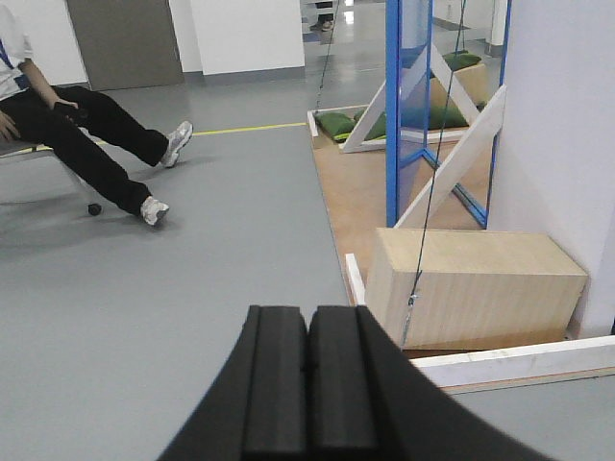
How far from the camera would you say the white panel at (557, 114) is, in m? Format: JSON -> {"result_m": 1.28}
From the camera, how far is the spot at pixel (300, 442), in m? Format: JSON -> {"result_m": 0.08}
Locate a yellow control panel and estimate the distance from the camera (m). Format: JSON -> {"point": null, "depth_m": null}
